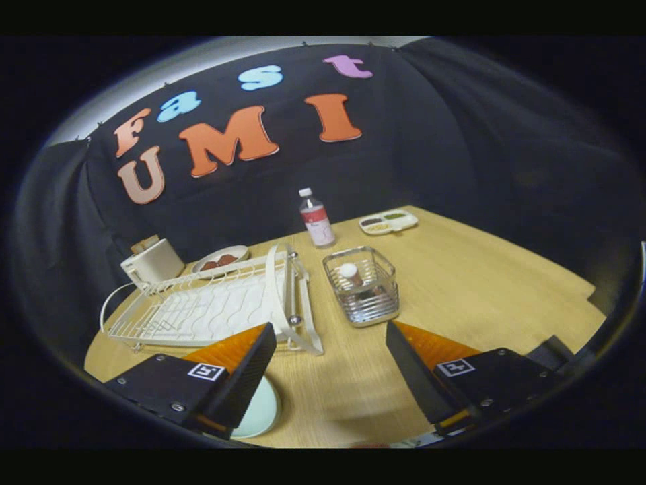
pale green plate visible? Yes.
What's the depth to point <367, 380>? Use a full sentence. From where the picture was taken, point <367, 380> is about 18.4 centimeters away.
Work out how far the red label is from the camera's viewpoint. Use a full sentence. The red label sits 52.4 centimeters from the camera.
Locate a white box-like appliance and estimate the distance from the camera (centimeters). <151, 263>, 52.5 centimeters
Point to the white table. I'd need a view that shows the white table, and this one doesn't.
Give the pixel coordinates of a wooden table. <491, 303>
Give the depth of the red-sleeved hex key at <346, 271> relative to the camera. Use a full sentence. I'd need a view that shows the red-sleeved hex key, and this one doesn't.
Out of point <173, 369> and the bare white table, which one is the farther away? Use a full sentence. I can't see the bare white table here.
